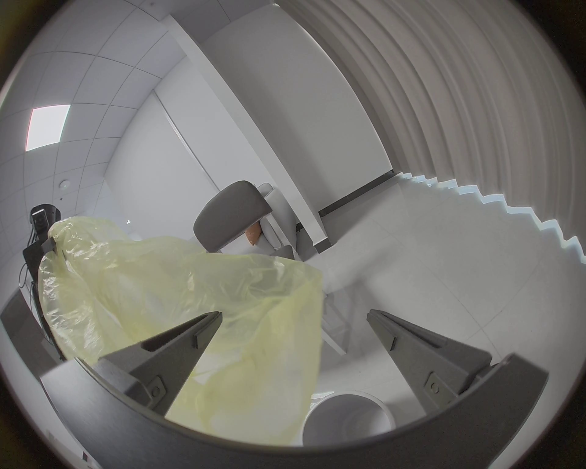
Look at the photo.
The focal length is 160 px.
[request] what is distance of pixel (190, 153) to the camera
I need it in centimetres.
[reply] about 169.8cm
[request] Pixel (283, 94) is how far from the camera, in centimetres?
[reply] about 141.7cm
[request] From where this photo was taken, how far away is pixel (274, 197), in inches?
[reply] about 62.4in
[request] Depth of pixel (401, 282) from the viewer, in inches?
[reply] about 26.7in
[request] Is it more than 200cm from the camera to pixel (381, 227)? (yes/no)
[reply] no
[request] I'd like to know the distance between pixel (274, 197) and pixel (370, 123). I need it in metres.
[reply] about 1.423m
